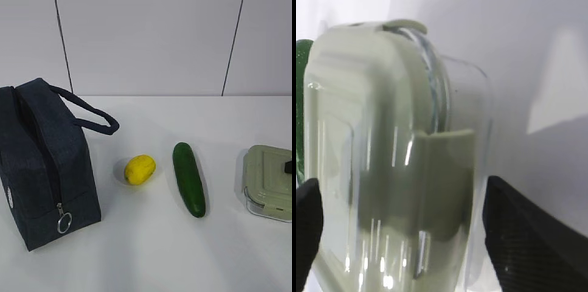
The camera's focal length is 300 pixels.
The gap between the jaw tips and the lunch box at (391, 171) is about twenty-eight millimetres.
By my estimate, the cucumber at (296, 91) is two hundred fifty-six millimetres from the camera.
Measured sideways from the fingers, the position of the cucumber at (296, 91) is eighty-seven millimetres to the left.
